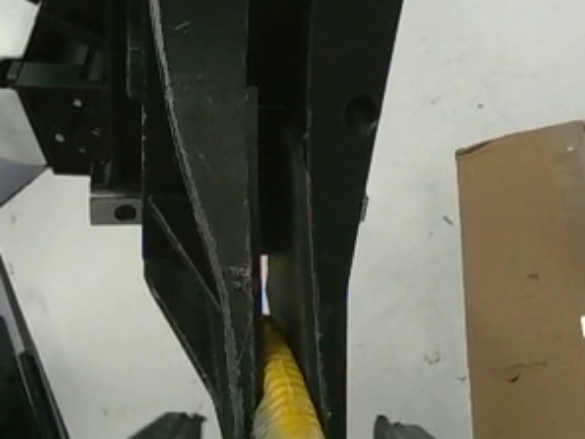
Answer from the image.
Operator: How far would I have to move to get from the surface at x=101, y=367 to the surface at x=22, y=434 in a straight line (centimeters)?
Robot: About 8.2 centimeters.
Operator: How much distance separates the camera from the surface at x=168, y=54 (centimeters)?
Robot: About 15.2 centimeters.
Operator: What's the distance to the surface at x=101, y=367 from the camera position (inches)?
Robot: About 26.0 inches.
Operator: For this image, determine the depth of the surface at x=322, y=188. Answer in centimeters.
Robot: About 16.0 centimeters.
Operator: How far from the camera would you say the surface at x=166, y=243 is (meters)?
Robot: About 0.195 meters.
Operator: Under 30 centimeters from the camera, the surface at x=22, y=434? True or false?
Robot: False.
